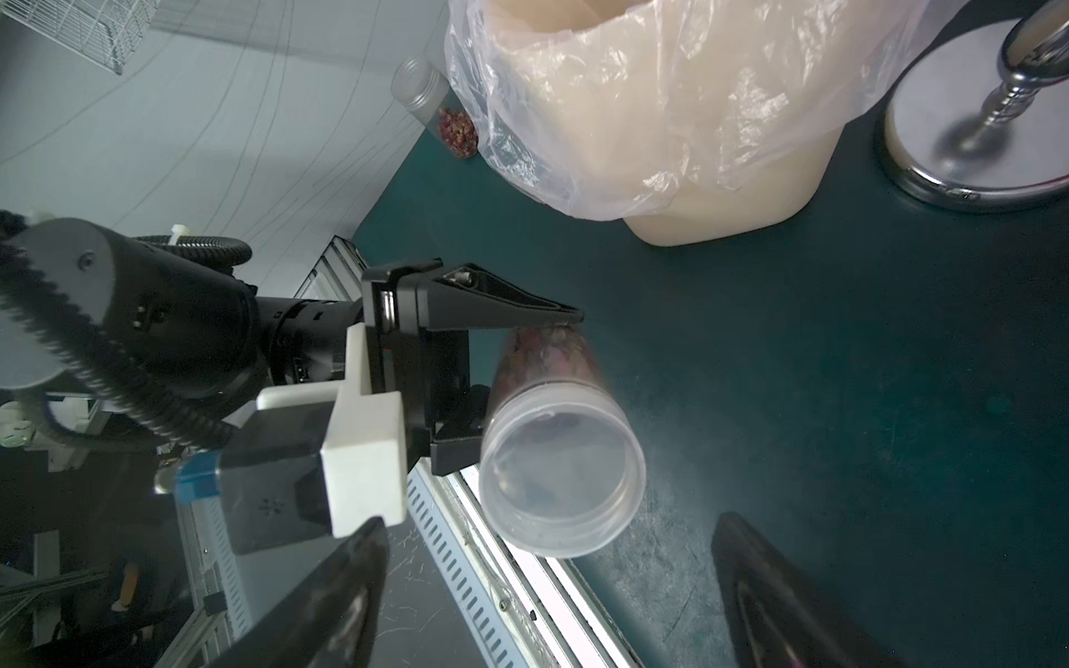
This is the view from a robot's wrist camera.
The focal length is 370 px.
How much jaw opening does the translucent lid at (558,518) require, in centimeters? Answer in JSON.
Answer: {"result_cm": 5.6}
